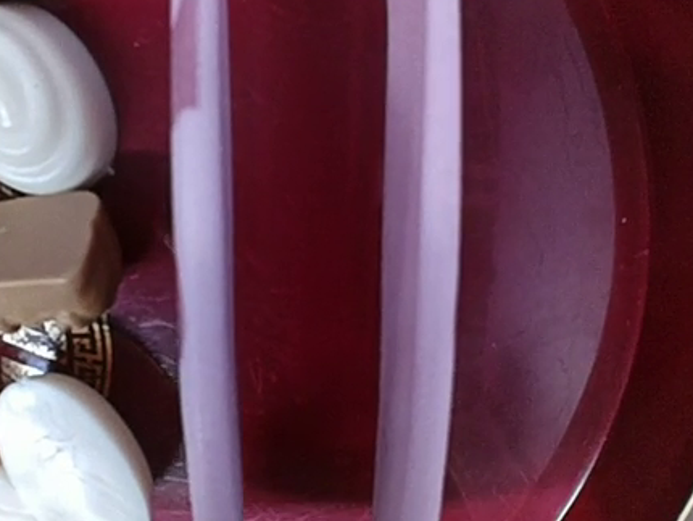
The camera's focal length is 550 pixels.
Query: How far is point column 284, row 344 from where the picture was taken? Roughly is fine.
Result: 98 mm
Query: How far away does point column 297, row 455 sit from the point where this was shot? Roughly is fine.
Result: 105 mm
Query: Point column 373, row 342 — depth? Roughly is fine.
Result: 100 mm
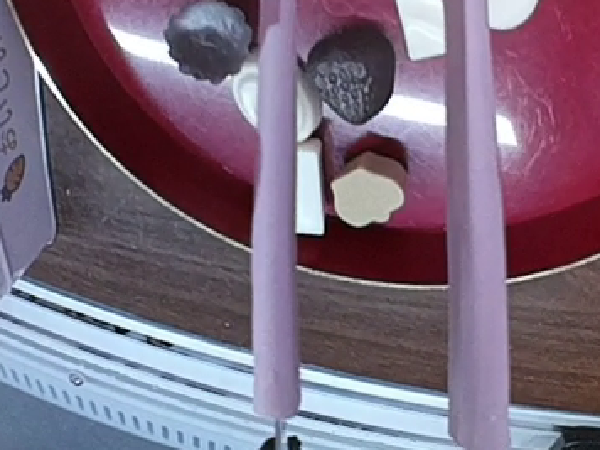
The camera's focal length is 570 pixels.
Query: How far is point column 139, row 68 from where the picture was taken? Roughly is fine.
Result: 215 mm
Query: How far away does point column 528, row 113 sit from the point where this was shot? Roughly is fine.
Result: 192 mm
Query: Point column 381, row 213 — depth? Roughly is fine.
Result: 209 mm
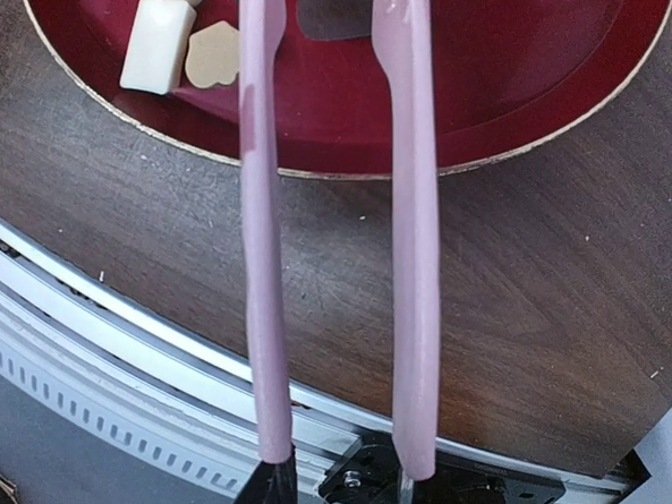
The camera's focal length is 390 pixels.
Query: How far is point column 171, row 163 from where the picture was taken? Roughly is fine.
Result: 153 mm
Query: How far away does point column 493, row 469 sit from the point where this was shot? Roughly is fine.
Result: 227 mm
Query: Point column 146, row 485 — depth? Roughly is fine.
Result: 235 mm
